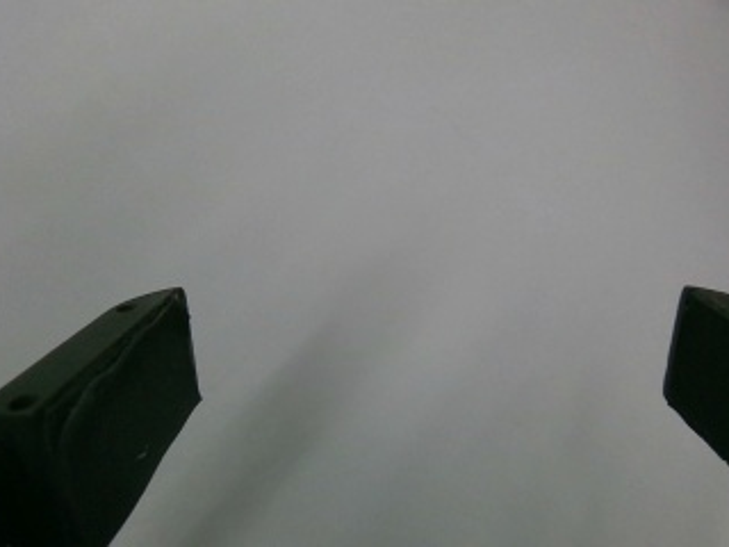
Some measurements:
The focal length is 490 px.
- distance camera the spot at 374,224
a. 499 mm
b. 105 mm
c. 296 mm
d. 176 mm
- d
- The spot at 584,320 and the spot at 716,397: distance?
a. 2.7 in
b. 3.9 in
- b
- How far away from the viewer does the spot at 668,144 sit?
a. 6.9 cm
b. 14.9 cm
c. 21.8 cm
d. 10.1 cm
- c
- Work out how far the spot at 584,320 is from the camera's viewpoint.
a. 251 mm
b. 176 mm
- b
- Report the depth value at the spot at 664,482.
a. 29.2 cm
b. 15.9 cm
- b
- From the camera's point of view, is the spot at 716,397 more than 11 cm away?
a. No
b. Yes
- a
